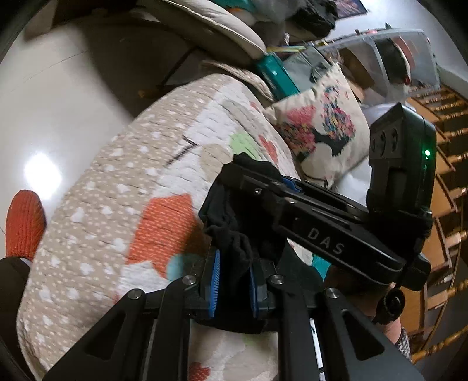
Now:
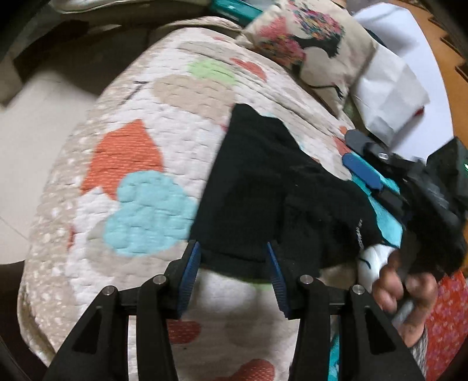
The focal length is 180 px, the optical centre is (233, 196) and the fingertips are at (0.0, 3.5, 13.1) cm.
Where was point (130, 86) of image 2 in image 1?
[178, 140]
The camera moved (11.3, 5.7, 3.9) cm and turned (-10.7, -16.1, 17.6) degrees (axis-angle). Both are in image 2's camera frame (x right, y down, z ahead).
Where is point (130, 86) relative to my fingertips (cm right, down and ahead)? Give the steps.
Match in image 1: (178, 140)
Lens distortion: too large to triangulate
Depth by eye ≈ 19.5 cm
Right of the camera ≈ -15.1 cm
Down from the camera ≈ -16.1 cm
From the fingertips = (right, down, depth) - fingertips = (-15.1, -16.1, 19.5) - (0.0, 3.5, 13.1) = (-15.1, -19.6, 6.4) cm
Between the fingers? no
